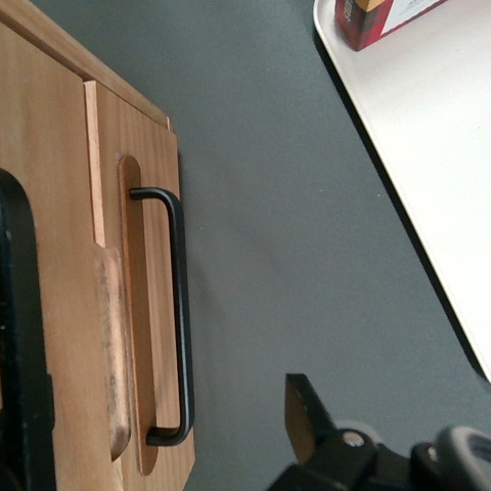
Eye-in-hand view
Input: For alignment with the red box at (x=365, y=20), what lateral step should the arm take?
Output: 13.3 centimeters right
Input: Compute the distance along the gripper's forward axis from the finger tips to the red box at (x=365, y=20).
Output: 14.8 centimeters
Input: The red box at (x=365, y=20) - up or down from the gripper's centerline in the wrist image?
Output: Up
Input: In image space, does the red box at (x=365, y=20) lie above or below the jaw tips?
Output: Above
